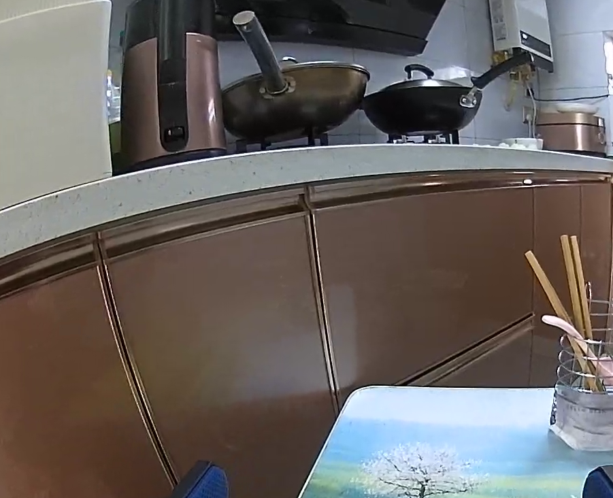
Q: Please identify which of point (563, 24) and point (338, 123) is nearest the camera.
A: Point (338, 123)
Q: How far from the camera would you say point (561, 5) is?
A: Around 152.0 centimeters
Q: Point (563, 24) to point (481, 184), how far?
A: Around 156.3 centimeters
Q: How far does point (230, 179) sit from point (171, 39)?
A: Around 19.6 centimeters
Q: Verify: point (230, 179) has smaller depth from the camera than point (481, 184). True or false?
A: True
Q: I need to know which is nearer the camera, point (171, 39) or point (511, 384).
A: Point (171, 39)
